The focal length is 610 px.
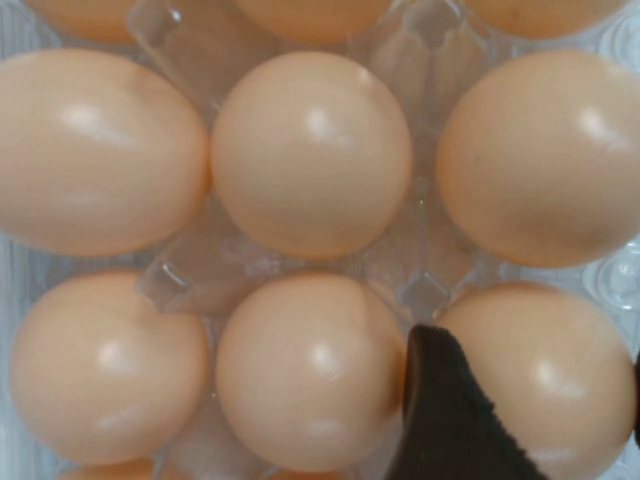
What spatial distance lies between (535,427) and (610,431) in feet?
0.048

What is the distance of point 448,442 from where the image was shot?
7.3 cm

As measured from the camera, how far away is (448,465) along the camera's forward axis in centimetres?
6.7

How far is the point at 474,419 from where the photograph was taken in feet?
0.258

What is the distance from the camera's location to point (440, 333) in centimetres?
11.0

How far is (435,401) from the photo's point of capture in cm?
8.4

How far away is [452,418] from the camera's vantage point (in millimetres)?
79

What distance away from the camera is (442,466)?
0.067 meters

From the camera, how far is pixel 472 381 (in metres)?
0.091

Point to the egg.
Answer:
[540,385]

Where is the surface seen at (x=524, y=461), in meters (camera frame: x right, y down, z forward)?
(0.023, 0.024, 0.069)

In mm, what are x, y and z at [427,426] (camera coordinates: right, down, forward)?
(13, 23, 77)
